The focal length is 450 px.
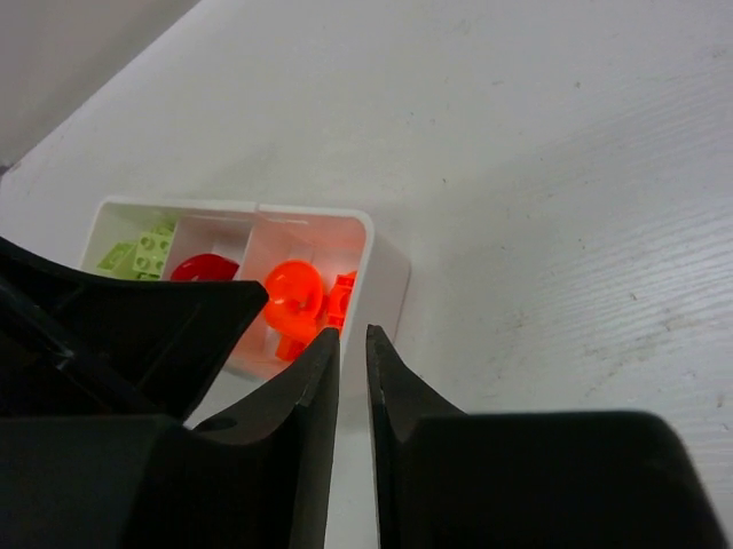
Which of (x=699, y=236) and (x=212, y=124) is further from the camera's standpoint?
(x=212, y=124)

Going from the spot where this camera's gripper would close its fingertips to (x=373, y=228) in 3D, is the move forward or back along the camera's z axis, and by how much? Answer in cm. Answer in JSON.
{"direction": "forward", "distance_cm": 7.1}

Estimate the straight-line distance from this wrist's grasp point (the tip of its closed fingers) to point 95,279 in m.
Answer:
0.097

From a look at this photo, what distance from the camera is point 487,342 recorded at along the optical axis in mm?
237

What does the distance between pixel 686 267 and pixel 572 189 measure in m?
0.064

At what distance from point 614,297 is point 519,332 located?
0.047m

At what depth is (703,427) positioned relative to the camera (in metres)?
0.180

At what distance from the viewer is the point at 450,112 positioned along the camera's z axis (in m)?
0.284

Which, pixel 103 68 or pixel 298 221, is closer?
pixel 298 221

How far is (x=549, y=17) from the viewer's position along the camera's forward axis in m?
0.263

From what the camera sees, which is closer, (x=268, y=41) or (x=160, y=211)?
(x=160, y=211)

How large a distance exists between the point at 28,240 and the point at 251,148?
43.2cm

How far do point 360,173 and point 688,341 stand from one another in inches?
8.35

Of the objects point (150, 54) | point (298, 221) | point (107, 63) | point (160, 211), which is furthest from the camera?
point (107, 63)

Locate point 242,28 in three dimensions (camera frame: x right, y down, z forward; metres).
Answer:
(-0.125, -0.247, 0.443)

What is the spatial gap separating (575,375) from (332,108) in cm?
25.3

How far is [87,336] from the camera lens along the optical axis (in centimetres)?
16.1

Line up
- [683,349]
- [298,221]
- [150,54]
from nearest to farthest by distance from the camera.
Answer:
[683,349] → [298,221] → [150,54]

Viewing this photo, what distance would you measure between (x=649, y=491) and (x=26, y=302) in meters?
0.169

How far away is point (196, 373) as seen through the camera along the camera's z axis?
0.613 feet

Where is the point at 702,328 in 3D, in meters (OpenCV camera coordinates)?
(0.141, 0.022, 0.188)

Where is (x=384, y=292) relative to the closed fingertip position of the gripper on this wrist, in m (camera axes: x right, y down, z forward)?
(0.013, -0.012, 0.092)

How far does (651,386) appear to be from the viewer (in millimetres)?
193

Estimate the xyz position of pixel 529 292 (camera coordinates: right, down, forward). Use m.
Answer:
(0.082, 0.007, 0.231)

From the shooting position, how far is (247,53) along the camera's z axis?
425 mm

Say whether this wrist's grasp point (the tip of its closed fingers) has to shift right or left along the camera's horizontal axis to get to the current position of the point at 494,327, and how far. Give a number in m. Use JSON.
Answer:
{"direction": "right", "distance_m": 0.071}

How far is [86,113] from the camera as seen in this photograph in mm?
605
